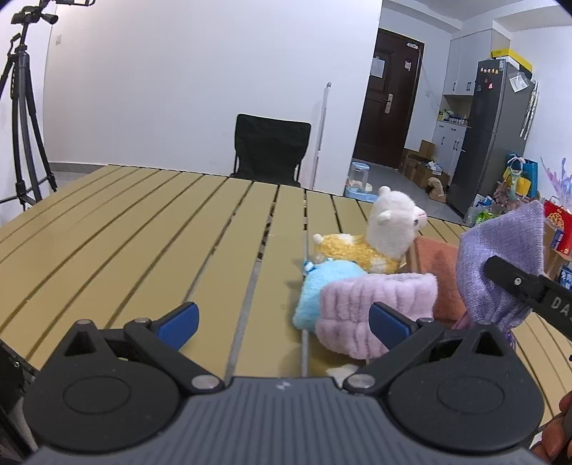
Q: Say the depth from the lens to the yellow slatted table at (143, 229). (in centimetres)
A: About 34 cm.
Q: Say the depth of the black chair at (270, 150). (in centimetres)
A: About 121 cm.
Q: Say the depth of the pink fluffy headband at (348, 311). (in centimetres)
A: About 18 cm.
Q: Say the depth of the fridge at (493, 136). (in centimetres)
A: About 183 cm.
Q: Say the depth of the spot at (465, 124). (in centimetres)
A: About 262 cm.
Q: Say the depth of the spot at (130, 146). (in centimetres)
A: About 168 cm.
